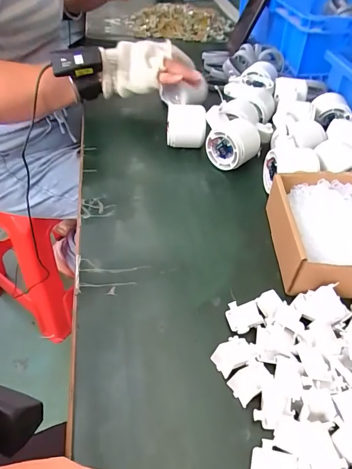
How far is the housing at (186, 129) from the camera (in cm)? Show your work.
Endpoints: (186, 104), (186, 148)
True size ≈ 6.5 cm
Size in the image = 148 − 104 = 44 px
Focal length ≈ 350 px
Distance = focal length × true size / size in the image = 350 × 6.5 / 44 = 51.7 cm
